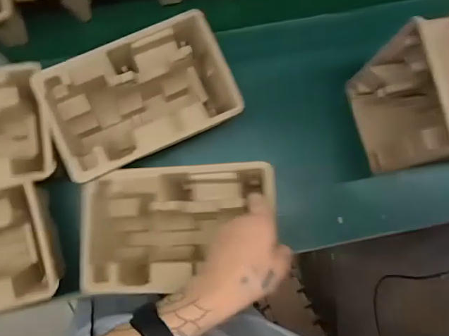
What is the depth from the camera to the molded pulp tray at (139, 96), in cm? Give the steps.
Edges: (51, 131), (225, 59)
True size across the line of sight ≈ 25.4 cm
Apparent size = √((225 − 51)² + (131 − 59)²) = 188 px
Focal length ≈ 440 px
Depth = focal length × true size ÷ apparent size = 440 × 25.4 ÷ 188 = 59.4 cm
